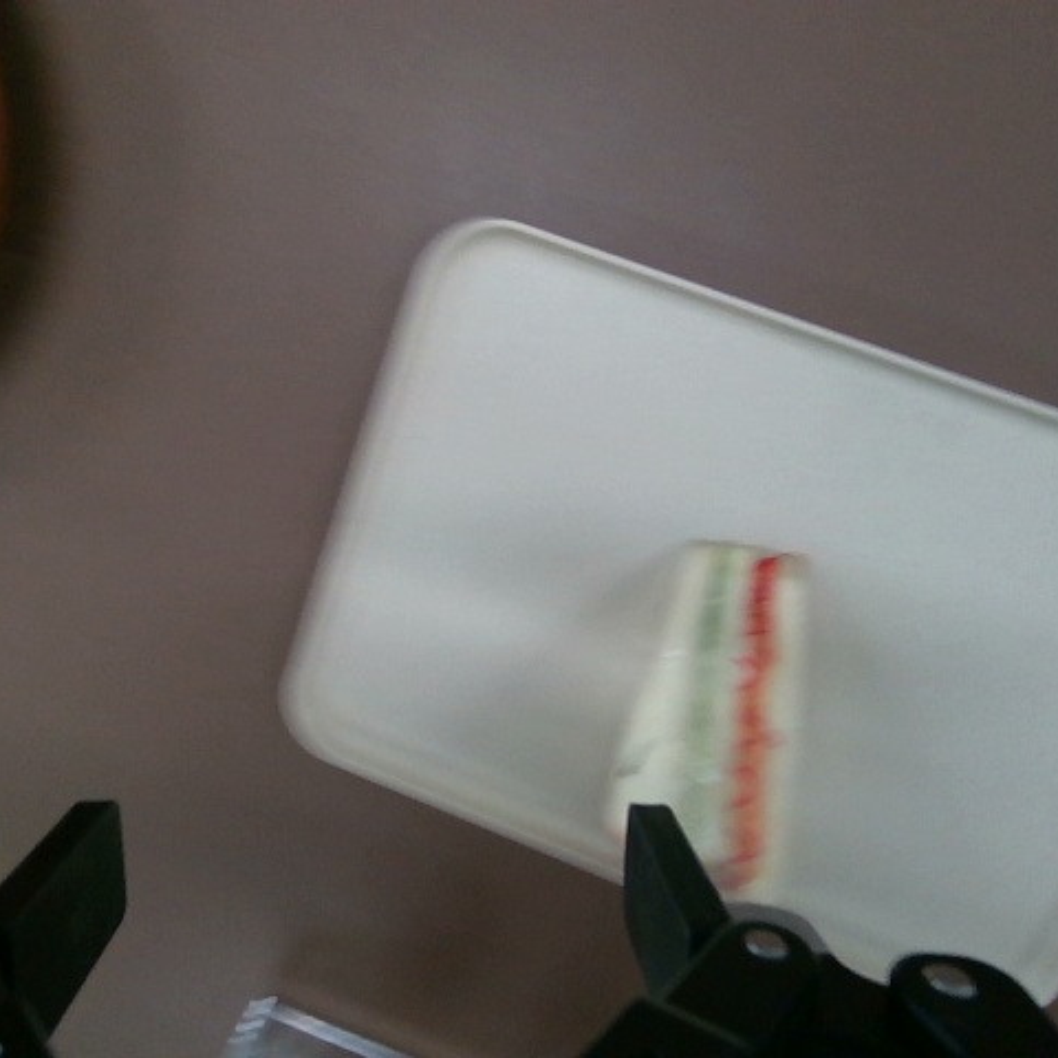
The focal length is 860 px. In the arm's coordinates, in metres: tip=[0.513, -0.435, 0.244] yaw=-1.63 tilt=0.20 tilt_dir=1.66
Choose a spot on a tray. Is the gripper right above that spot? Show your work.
Tray: pixel (549, 441)
Spot straight below the gripper: (516, 555)
Gap right in the picture ≈ 0.015 m
Gap up in the picture ≈ 0.052 m
Picture right, in the arm's axes = (cos(yaw), sin(yaw)) = (cos(-1.63), sin(-1.63)) = (-0.059, -0.998)
Picture up, in the arm's axes = (-sin(yaw), cos(yaw)) = (0.998, -0.059)
Move = gap right · picture right + gap up · picture up = 0.015 · (-0.059, -0.998) + 0.052 · (0.998, -0.059) = (0.051, -0.018) m
Target = tip + move = (0.513, -0.435) + (0.051, -0.018) = (0.564, -0.453) m
Length of the move = √(0.051² + (-0.018)²) = 0.054 m
Lined up (within 0.02 m)? 0.054 ≥ 0.02, so no
